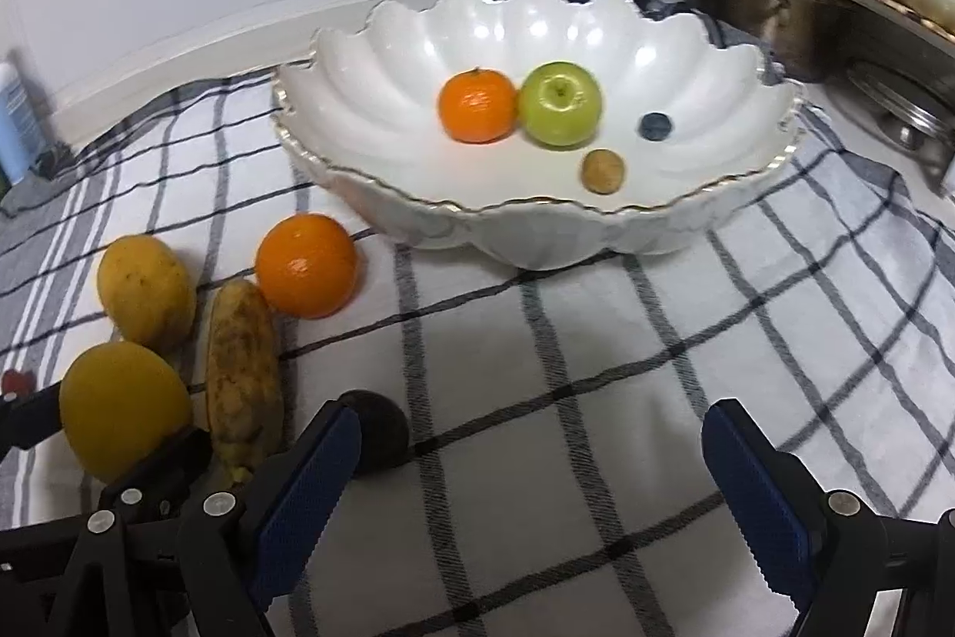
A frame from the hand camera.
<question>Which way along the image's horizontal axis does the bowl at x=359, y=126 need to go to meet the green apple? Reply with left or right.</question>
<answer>Right</answer>
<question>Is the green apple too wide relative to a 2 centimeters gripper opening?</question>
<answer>Yep</answer>
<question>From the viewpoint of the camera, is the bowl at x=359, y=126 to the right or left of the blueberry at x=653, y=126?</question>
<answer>Left</answer>
